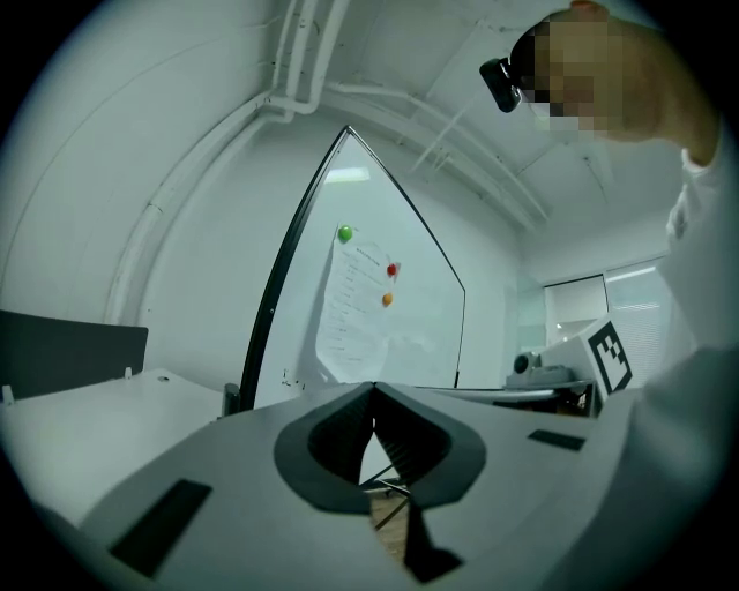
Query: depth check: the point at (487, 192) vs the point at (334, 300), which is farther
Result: The point at (487, 192)
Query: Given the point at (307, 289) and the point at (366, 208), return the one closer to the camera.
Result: The point at (307, 289)
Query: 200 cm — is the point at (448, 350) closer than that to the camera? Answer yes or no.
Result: Yes
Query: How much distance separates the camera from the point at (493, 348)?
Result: 192.2 cm
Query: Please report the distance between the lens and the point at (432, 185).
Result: 171.6 cm
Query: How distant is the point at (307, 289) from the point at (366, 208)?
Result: 23.5 cm
